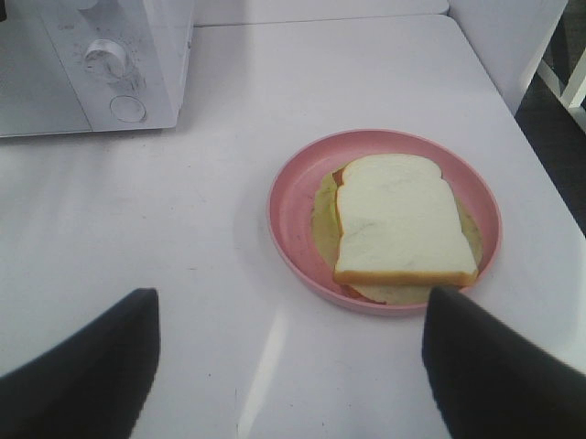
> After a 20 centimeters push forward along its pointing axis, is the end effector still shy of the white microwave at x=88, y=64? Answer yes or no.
yes
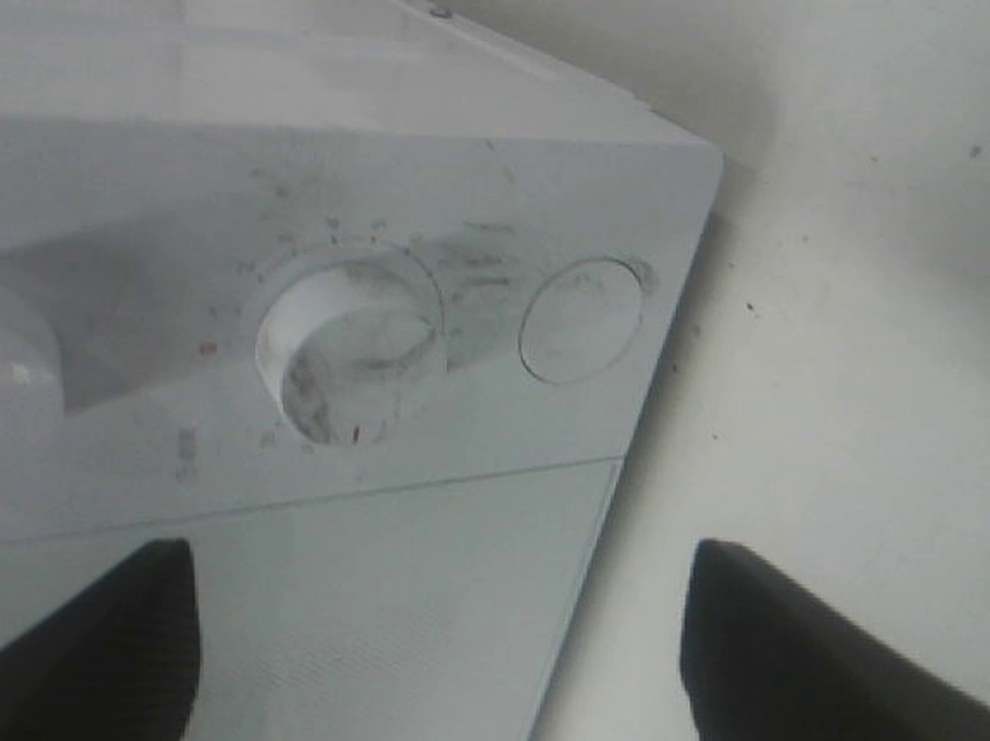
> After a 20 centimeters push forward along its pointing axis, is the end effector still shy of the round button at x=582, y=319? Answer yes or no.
no
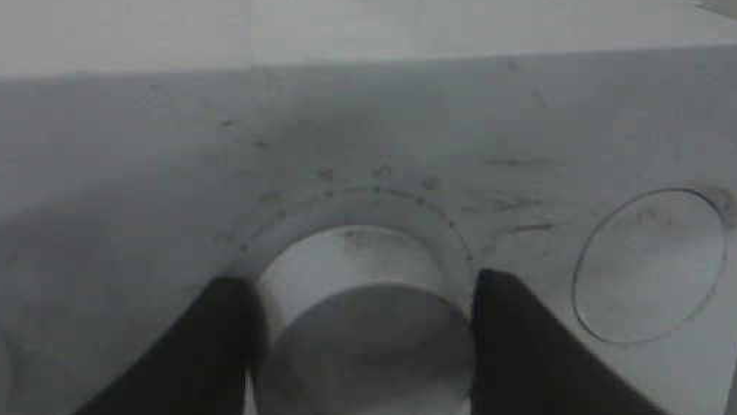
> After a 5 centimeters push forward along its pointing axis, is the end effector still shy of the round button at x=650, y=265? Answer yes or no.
no
